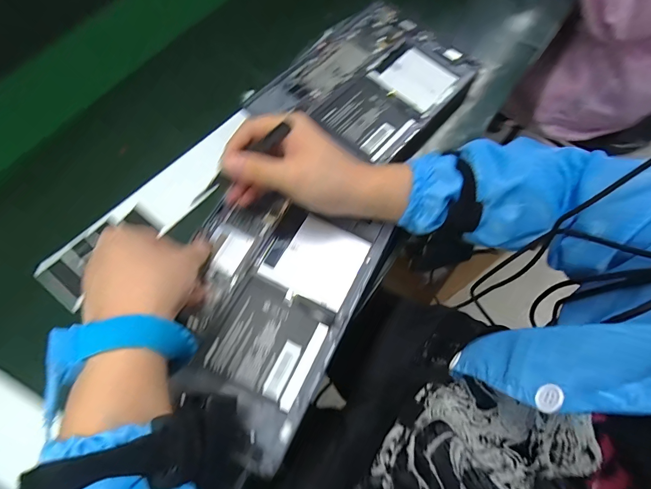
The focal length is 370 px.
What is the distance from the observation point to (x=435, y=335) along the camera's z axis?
0.49 meters

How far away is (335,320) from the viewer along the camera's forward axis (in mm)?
330

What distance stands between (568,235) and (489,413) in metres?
0.18

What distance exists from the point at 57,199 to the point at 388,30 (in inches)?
20.72

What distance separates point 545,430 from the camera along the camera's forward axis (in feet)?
0.83

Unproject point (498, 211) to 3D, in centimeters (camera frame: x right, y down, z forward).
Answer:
(16.6, -3.1, 34.6)

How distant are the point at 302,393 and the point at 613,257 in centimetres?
27.9

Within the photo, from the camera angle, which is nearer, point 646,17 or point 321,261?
point 321,261

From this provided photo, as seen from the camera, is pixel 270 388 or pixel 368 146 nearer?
pixel 270 388

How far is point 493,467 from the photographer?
266mm

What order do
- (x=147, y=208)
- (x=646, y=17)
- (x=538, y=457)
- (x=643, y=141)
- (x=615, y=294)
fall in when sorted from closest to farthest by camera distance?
(x=538, y=457), (x=615, y=294), (x=147, y=208), (x=646, y=17), (x=643, y=141)

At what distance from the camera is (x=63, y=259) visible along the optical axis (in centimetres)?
37.2

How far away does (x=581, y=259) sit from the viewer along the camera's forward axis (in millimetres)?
318

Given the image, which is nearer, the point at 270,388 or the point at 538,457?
the point at 538,457

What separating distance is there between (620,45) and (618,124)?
233 millimetres

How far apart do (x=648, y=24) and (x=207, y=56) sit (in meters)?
0.67

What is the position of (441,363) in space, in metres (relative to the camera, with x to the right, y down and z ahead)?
(0.145, 0.149, 0.448)

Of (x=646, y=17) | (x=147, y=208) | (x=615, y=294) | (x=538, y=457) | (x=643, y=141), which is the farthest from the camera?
(x=643, y=141)

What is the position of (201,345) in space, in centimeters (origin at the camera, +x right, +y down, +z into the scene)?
(-10.7, 8.8, 32.1)

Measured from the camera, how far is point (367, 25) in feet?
1.59

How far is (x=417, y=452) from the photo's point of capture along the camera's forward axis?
311 mm

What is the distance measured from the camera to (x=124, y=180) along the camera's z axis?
0.58 m

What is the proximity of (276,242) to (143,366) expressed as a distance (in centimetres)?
17.4
